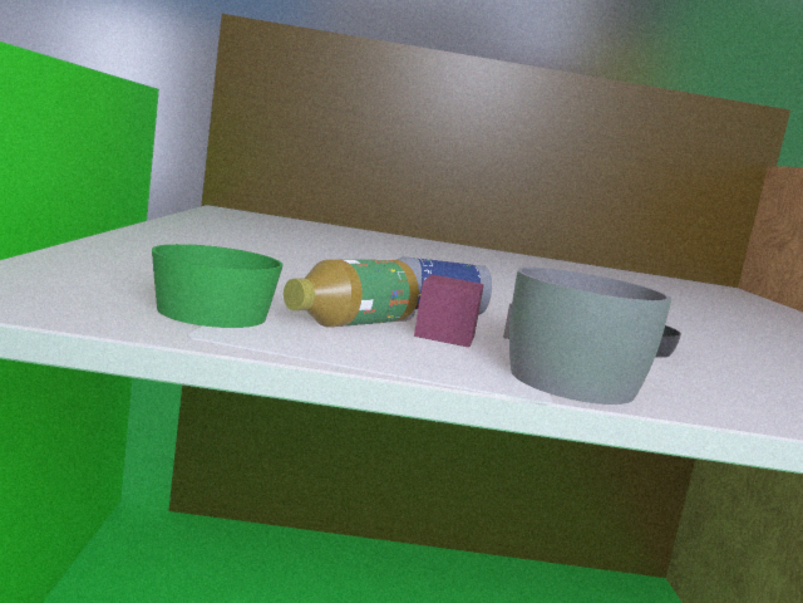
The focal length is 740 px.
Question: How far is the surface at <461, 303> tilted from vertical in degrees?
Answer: About 0°

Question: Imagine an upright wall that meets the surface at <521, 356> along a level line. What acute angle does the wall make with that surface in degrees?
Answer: About 12°

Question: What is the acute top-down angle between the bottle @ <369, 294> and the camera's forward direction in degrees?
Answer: About 41°

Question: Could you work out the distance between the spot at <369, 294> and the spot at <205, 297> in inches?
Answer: About 6 in

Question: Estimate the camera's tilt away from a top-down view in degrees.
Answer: About 79°

